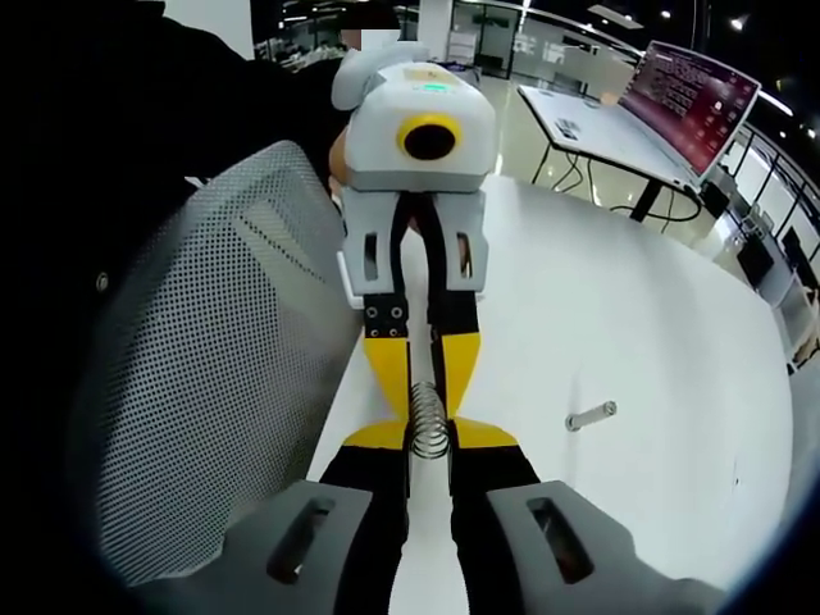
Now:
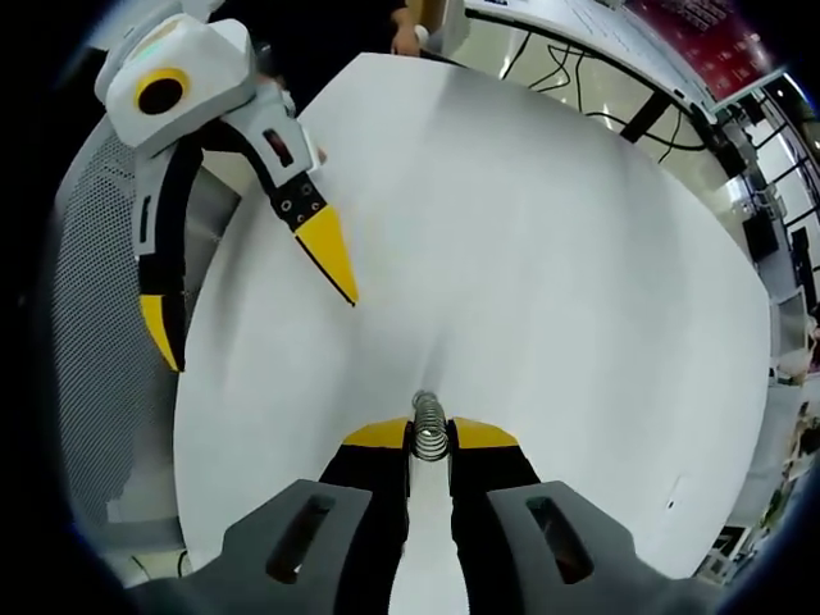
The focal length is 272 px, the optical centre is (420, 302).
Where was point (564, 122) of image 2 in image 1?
[596, 219]
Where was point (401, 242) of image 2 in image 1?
[529, 315]
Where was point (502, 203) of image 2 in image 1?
[579, 284]
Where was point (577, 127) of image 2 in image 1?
[604, 221]
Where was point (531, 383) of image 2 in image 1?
[625, 397]
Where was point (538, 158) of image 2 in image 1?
[589, 250]
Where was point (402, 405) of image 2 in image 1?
[555, 426]
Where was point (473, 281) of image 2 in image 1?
[577, 336]
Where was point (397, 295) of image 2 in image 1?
[536, 350]
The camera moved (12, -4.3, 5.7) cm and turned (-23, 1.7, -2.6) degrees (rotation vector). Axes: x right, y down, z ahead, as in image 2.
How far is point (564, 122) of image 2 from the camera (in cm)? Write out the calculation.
Same point in image 1: (596, 219)
Lens distortion: too large to triangulate
Depth by eye ≈ 24.8 cm
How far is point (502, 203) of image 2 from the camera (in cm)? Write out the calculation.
Same point in image 1: (579, 284)
Lens distortion: too large to triangulate
Depth by eye ≈ 21.1 cm
